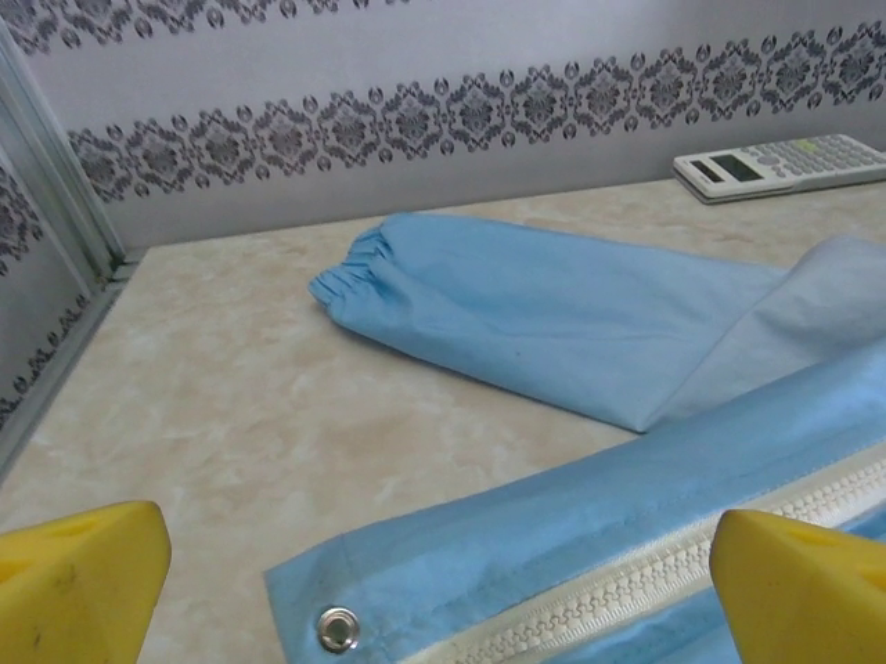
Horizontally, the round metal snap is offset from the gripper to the left.
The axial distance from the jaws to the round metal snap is two centimetres.
